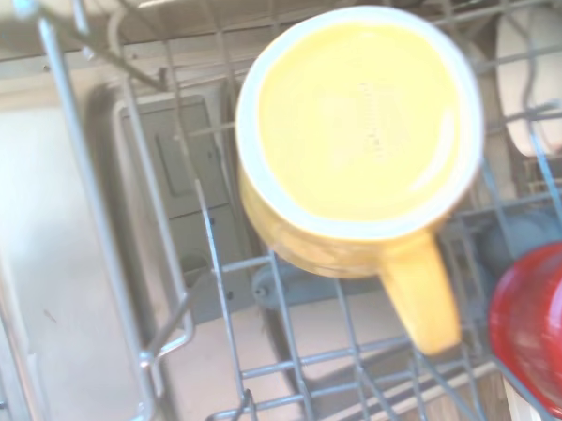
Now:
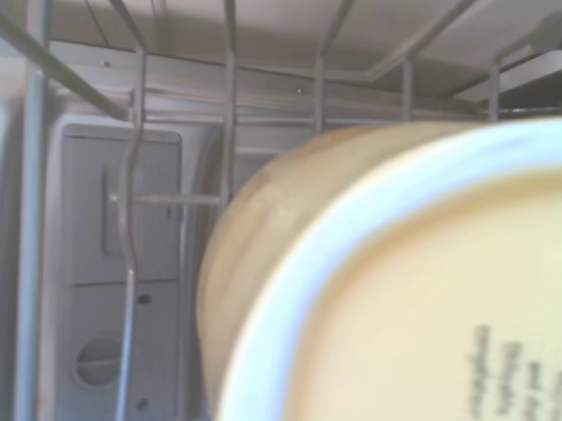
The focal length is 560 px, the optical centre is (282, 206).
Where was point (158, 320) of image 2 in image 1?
[224, 233]
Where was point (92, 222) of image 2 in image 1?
[159, 175]
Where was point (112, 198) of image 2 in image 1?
[167, 154]
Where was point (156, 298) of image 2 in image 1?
[218, 219]
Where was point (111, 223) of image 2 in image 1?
[172, 173]
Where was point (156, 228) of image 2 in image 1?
[204, 168]
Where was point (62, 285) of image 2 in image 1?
[151, 224]
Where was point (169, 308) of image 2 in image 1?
[229, 224]
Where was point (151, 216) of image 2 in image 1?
[198, 160]
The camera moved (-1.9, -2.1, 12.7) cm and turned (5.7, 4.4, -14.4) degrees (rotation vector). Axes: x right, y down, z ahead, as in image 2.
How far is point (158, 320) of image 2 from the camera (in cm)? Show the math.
In image 1: (224, 233)
Lens distortion: small
Without the rotation = (224, 233) rotated by (-5.7, -4.4, 14.4) degrees = (168, 268)
Disparity in y = 268 - 320 = -52 px
Pixels from centre = 268 - 206 = 62 px
Depth = (focal length × move down - pixels from centre × move ahead) / disparity = (560 × (-2.1) - 62 × 12.7) / (-52) = (-1176 - 787.4) / (-52) = -1963.4 / (-52) = 37.8 cm
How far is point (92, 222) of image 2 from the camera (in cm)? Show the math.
In image 1: (159, 175)
Lens distortion: small
Without the rotation = (159, 175) rotated by (-5.7, -4.4, 14.4) degrees = (119, 195)
Disparity in x = 119 - 92 = 27 px
Pixels from centre = 119 - 282 = -163 px
Depth = (focal length × move right - pixels from centre × move ahead) / disparity = (560 × (-1.9) - (-163) × 12.7) / 27 = (-1064 - (-2070.1)) / 27 = 1006.1 / 27 = 37.3 cm
